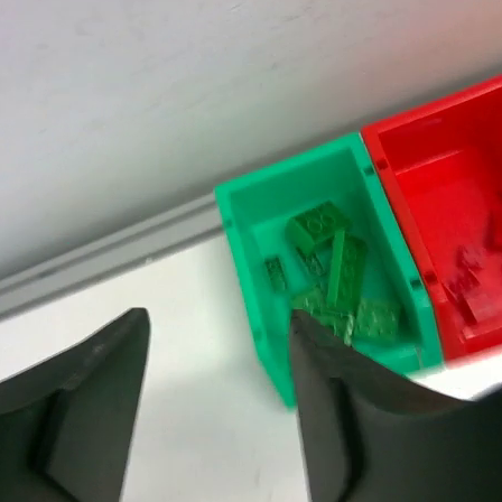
(1) Tell me if the green lego located at [312, 229] is wider than 0.065 m. Format: JSON
Solution: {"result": false}
(2) How far away does the green lego located at [312, 229] sit from the point where this was shot? [m] Format: JSON
Solution: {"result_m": 0.366}
(3) Sanity check: how long is the green lego located at [312, 229] really? [m] Format: JSON
Solution: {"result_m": 0.049}
